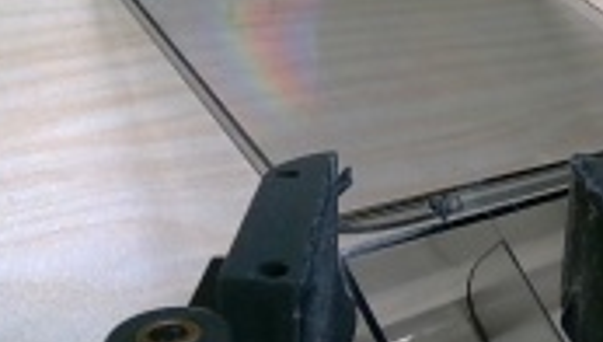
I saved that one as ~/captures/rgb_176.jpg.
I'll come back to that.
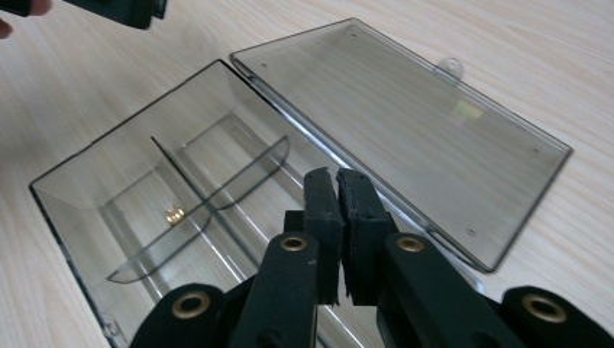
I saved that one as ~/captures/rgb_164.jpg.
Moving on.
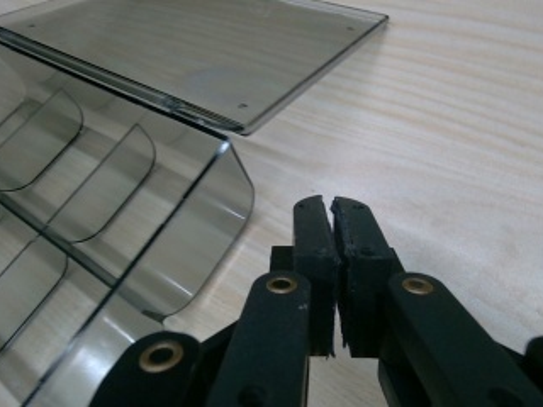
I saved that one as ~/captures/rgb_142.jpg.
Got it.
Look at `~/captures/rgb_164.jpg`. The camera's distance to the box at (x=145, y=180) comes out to 8.1 inches.
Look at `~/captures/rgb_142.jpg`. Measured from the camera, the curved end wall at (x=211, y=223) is 5.3 inches away.
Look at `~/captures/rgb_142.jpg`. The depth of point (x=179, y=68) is 8.6 inches.
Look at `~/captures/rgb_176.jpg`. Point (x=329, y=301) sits 3.8 inches from the camera.
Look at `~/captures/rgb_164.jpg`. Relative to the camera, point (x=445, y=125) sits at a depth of 8.3 inches.
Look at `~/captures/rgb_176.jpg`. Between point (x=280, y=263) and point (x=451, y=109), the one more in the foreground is point (x=280, y=263).
